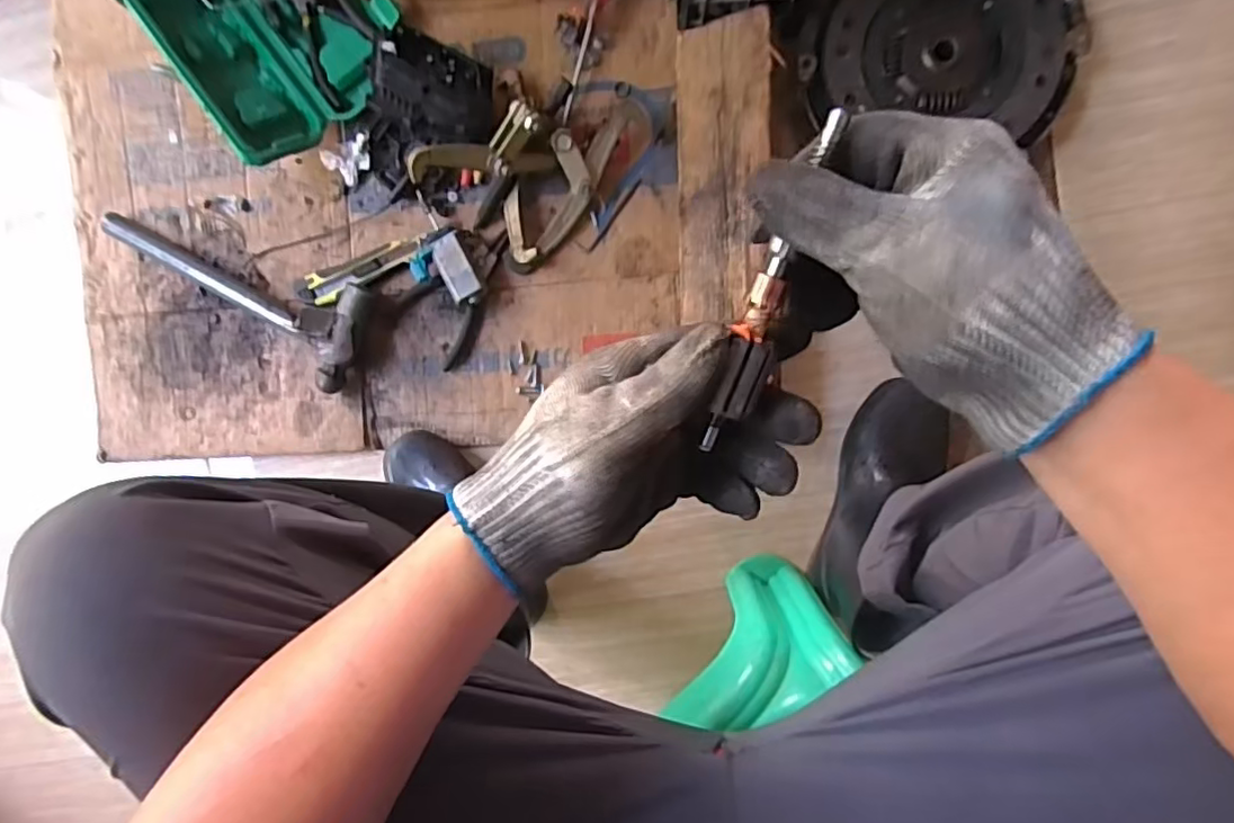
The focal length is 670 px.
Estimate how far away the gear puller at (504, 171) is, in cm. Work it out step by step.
Opposite edges: (628, 113), (508, 255)
True span ≈ 18.4 cm
Apparent span = √((628 - 508)² + (255 - 113)²) = 186 px
Depth = focal length · true span / apparent span = 670 · 18.4 / 186 = 66.3 cm
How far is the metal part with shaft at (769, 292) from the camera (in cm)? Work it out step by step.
Opposite edges: (831, 108), (736, 422)
True span ≈ 13.1 cm
Apparent span = √((831 - 736)² + (422 - 108)²) = 328 px
Depth = focal length · true span / apparent span = 670 · 13.1 / 328 = 26.8 cm
